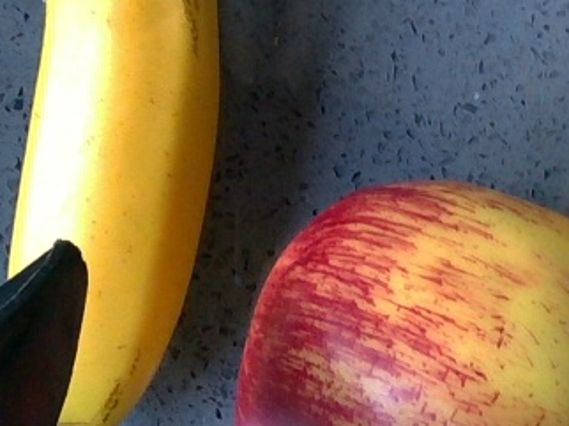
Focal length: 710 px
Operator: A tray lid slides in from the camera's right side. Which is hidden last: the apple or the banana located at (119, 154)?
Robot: the banana
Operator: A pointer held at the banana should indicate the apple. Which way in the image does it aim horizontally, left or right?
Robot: right
